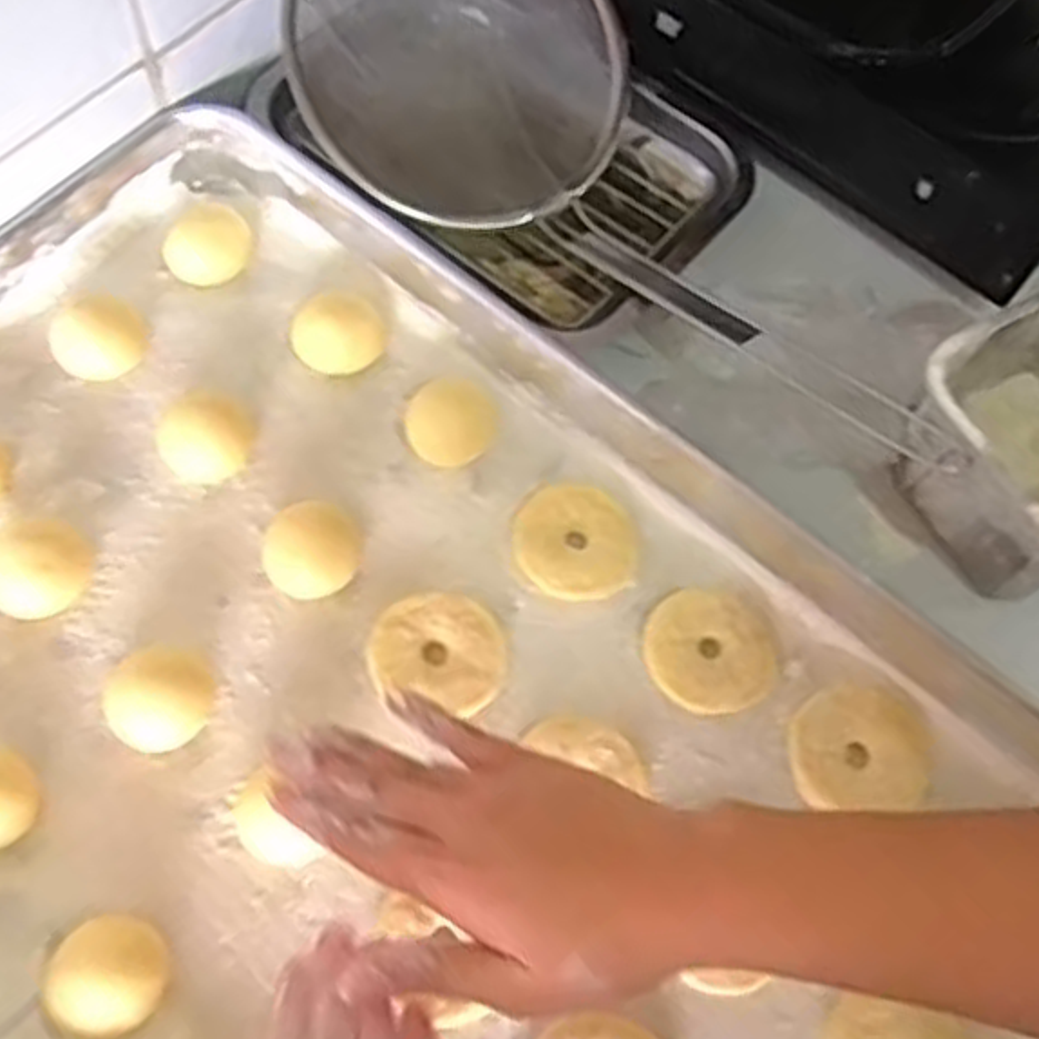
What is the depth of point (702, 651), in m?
0.54
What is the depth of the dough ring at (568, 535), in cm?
55.9
